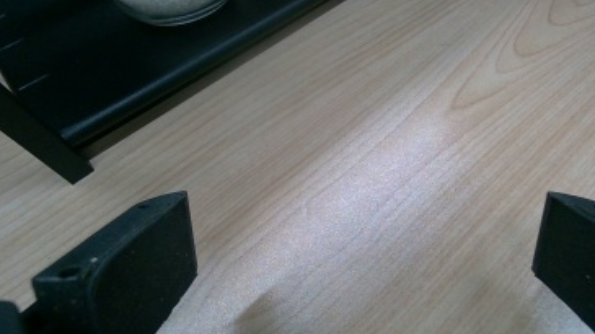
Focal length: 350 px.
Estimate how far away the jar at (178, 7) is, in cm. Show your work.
Real span ~ 5.0 cm
Edges: (119, 7), (219, 7)
Apparent span = 219 - 119 = 100 px
Distance from the camera = focal length * real span / apparent span = 350 * 5.0 / 100 = 17.5 cm
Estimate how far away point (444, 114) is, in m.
0.143
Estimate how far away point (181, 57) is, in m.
0.165
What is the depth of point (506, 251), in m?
0.109
